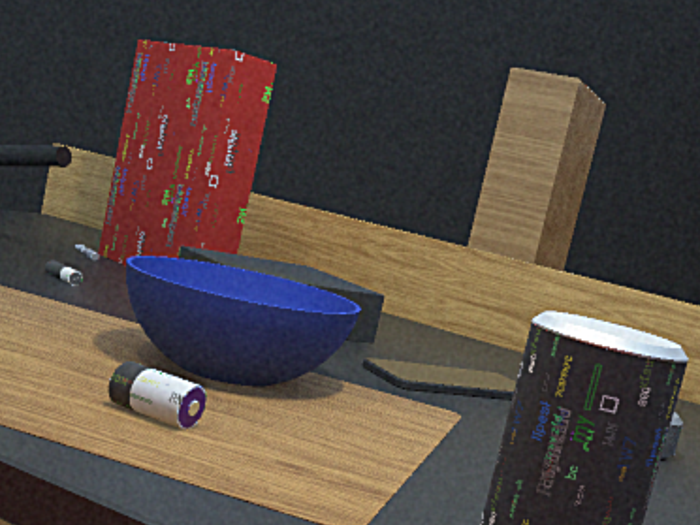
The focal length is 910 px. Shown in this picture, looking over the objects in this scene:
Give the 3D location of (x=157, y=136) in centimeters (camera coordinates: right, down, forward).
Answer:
(-22.1, -14.4, 109.1)

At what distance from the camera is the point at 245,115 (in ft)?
3.368

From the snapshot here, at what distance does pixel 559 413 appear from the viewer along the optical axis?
1.153 feet

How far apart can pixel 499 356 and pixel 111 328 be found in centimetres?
48.5

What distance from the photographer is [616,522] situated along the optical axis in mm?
351

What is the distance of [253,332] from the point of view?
23.64 inches

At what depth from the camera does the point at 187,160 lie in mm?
1043

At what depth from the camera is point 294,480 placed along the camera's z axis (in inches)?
18.51

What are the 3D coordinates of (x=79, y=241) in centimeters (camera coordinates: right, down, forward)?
(-35.4, -2.5, 124.3)

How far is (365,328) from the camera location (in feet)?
3.100

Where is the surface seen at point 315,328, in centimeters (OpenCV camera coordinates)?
(-2.3, 4.5, 61.7)

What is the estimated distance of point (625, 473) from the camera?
1.142 feet

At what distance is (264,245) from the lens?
131.0 cm
